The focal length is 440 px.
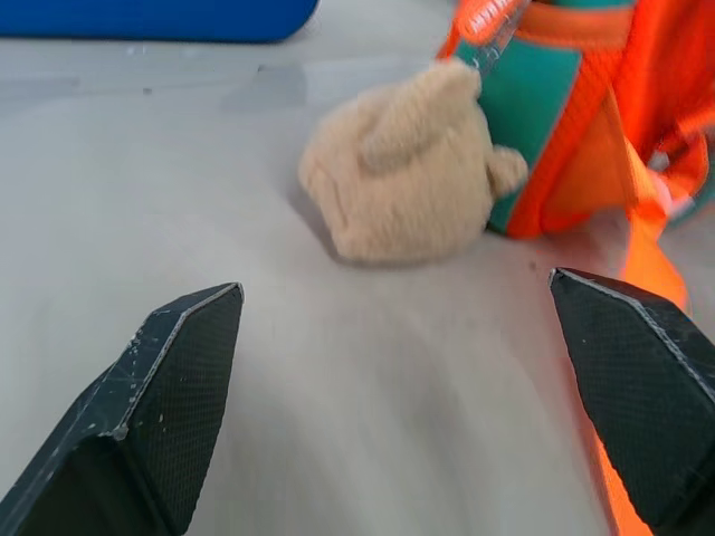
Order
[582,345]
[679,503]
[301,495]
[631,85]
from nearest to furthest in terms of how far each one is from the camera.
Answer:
[679,503] < [582,345] < [301,495] < [631,85]

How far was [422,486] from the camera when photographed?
130mm

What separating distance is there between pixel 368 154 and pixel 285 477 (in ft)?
0.366

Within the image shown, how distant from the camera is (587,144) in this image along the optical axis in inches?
6.83

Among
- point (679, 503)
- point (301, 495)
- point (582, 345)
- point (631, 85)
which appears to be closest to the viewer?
point (679, 503)

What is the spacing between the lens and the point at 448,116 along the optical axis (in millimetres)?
162

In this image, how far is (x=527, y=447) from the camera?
147 millimetres

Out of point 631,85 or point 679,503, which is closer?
point 679,503

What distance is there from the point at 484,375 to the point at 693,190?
124 millimetres

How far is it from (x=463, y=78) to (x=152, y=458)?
0.152 meters

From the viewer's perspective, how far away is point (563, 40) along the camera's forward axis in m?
0.156

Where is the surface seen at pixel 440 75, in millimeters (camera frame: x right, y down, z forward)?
(30, -69, 156)

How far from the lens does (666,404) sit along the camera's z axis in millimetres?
65

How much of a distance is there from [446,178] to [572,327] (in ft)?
0.299

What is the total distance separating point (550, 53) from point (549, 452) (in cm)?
14.2

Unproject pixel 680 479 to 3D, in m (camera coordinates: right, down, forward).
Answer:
(0.046, 0.030, 0.062)

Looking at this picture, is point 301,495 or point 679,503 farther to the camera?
point 301,495

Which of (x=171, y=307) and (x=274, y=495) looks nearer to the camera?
(x=171, y=307)

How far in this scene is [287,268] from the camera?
18.5 cm

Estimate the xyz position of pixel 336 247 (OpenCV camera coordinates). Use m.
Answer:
(-0.009, -0.009, 0.183)

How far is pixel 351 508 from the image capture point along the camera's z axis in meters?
0.121

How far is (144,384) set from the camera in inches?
2.41

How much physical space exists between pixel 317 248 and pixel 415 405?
3.23 inches
